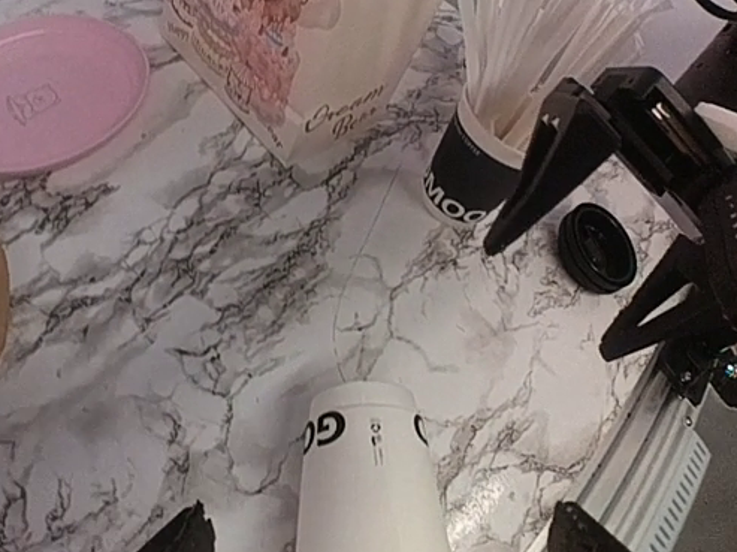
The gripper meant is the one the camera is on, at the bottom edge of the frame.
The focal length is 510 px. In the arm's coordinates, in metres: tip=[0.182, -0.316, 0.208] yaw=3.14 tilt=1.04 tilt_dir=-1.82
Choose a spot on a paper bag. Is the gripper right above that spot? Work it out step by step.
Paper bag: at (301, 5)
Going straight down, the gripper lands at: (250, 547)
Offset right in the picture ≈ -0.025 m, ignoring height (the point only appears right of the landing spot because of the viewpoint)
Offset up in the picture ≈ 0.300 m
Picture right, in the arm's axes = (cos(yaw), sin(yaw)) = (cos(3.14), sin(3.14)) = (-1.000, 0.002)
Picture up, in the arm's axes = (-sin(yaw), cos(yaw)) = (-0.002, -1.000)
Move = offset right · picture right + offset up · picture up = -0.025 · (-1.000, 0.002) + 0.300 · (-0.002, -1.000) = (0.024, -0.300) m
New position = tip + move = (0.182, -0.316) + (0.024, -0.300) = (0.206, -0.616) m
Length of the move = √(0.024² + (-0.300)²) = 0.301 m
Lined up (within 0.02 m)? 0.301 ≥ 0.02, so no
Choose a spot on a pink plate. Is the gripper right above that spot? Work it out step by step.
Pink plate: at (35, 92)
Going straight down, the gripper lands at: (250, 547)
Offset right in the picture ≈ -0.229 m
Offset up in the picture ≈ 0.310 m
Picture right, in the arm's axes = (cos(yaw), sin(yaw)) = (cos(3.14), sin(3.14)) = (-1.000, 0.002)
Picture up, in the arm's axes = (-sin(yaw), cos(yaw)) = (-0.002, -1.000)
Move = offset right · picture right + offset up · picture up = -0.229 · (-1.000, 0.002) + 0.310 · (-0.002, -1.000) = (0.228, -0.310) m
New position = tip + move = (0.182, -0.316) + (0.228, -0.310) = (0.410, -0.626) m
Length of the move = √(0.228² + (-0.310)²) = 0.385 m
Lined up (within 0.02 m)? 0.385 ≥ 0.02, so no
